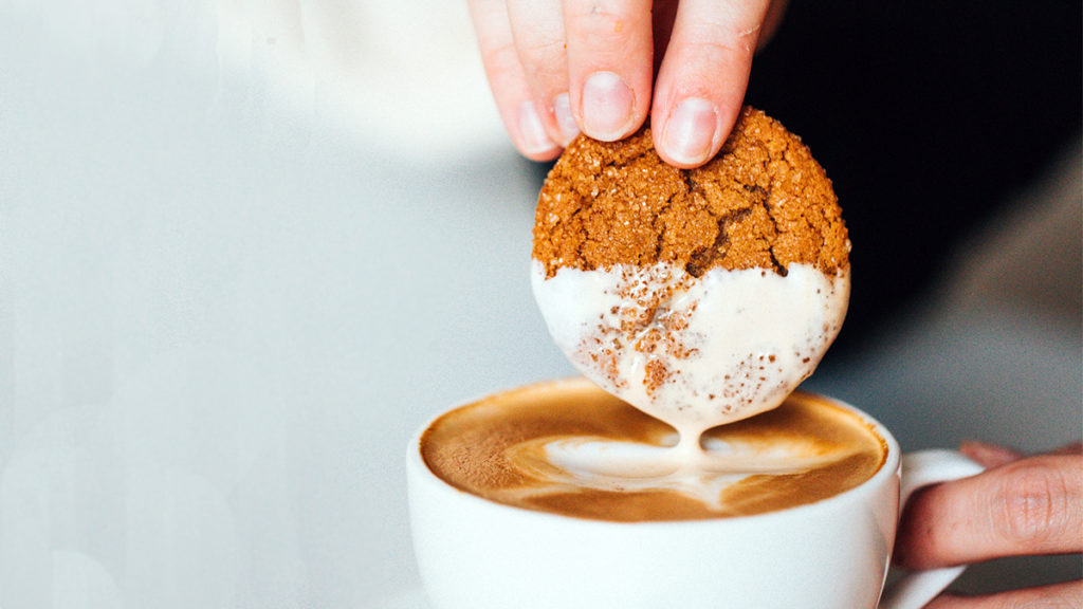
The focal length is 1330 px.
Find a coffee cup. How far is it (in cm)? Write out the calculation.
Pixel: (663, 527)
Opposite edges: (411, 501), (979, 471)
Size in the image = sqrt((979 - 411)^2 + (501 - 471)^2) = 569 px
True size: about 11.0 cm
Depth = focal length * true size / size in the image = 1330 * 11.0 / 569 = 25.7 cm
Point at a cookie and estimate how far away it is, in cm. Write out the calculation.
Pixel: (691, 205)
Opposite edges: (537, 209), (837, 203)
Size in the image = sqrt((837 - 537)^2 + (209 - 203)^2) = 300 px
True size: about 6.1 cm
Depth = focal length * true size / size in the image = 1330 * 6.1 / 300 = 27.0 cm
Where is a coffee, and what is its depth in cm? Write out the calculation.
Pixel: (641, 458)
Opposite edges: (420, 447), (882, 464)
Size in the image = sqrt((882 - 420)^2 + (464 - 447)^2) = 462 px
True size: about 10.0 cm
Depth = focal length * true size / size in the image = 1330 * 10.0 / 462 = 28.8 cm
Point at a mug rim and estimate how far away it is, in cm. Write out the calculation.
Pixel: (571, 519)
Opposite edges: (406, 467), (896, 476)
Size in the image = sqrt((896 - 406)^2 + (476 - 467)^2) = 490 px
True size: about 9.7 cm
Depth = focal length * true size / size in the image = 1330 * 9.7 / 490 = 26.3 cm
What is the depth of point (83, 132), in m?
0.379
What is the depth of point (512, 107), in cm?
34.9
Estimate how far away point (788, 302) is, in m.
0.269
